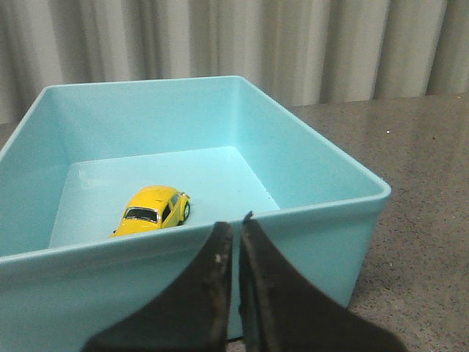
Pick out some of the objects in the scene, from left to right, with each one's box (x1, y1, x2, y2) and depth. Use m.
1. light blue plastic bin: [0, 76, 390, 352], 0.423 m
2. yellow toy car: [109, 186, 191, 238], 0.303 m

